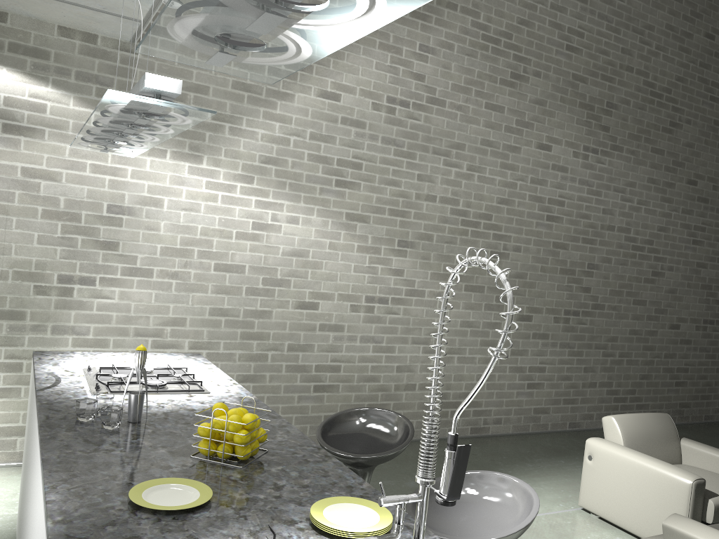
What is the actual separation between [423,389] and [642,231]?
3.33m

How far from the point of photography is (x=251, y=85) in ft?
15.8

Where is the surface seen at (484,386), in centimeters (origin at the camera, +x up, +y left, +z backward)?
(-116, -123, -617)

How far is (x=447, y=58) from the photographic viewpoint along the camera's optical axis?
567 cm

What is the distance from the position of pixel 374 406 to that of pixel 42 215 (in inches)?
122

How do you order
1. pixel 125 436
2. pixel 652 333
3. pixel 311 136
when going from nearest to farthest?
pixel 125 436
pixel 311 136
pixel 652 333

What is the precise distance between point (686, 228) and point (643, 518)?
4551 mm

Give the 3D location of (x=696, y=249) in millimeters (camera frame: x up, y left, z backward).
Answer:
(245, -4130, -7622)

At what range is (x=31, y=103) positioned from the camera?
13.5 ft

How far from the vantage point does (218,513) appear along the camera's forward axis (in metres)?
1.61

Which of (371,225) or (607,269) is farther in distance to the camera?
(607,269)

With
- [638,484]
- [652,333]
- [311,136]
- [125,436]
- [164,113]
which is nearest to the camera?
[164,113]

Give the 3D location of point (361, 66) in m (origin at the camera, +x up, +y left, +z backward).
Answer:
(1.72, -0.02, -5.27)

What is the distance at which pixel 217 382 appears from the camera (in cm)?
306

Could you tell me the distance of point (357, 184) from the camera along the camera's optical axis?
210 inches

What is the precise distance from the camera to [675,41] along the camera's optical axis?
23.5 feet

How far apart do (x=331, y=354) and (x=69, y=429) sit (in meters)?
3.28

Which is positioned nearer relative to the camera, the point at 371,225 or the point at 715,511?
the point at 715,511

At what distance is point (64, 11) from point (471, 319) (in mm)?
4187

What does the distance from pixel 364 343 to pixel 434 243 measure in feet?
3.73

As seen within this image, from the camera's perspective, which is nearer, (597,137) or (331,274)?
(331,274)

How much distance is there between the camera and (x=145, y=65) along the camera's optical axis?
445cm

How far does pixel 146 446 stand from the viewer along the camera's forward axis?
6.73 ft
